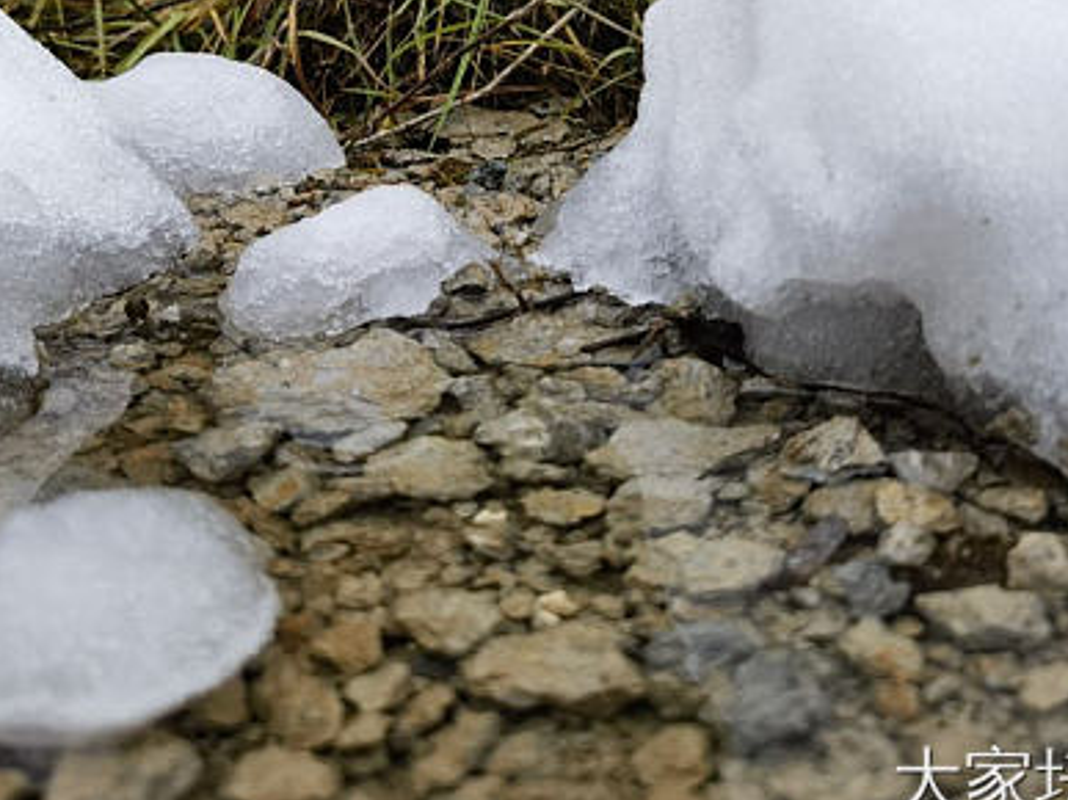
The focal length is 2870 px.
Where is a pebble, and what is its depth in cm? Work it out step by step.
Location: (338, 390)
Opposite edges: (211, 395), (448, 379)
Apparent size = sqrt((448 - 211)^2 + (395 - 379)^2) = 238 px
Physical size ≈ 6.6 cm
Distance = focal length * physical size / apparent size = 2870 * 6.6 / 238 = 79.6 cm
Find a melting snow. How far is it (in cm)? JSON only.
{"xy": [75, 619], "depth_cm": 65.3}
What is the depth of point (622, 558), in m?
0.710
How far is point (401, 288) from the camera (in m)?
0.845
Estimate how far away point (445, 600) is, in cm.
69.6
